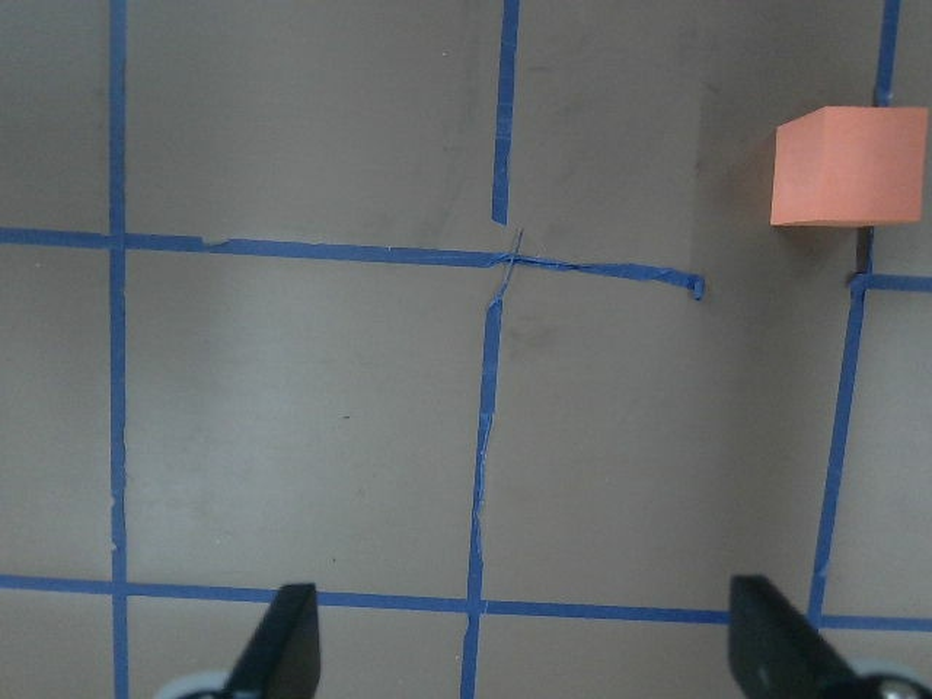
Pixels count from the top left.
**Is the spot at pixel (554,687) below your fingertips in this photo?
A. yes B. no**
A.

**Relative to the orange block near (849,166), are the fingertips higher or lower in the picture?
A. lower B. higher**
A.

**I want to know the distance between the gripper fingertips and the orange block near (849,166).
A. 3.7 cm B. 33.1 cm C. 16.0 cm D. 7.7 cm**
B.

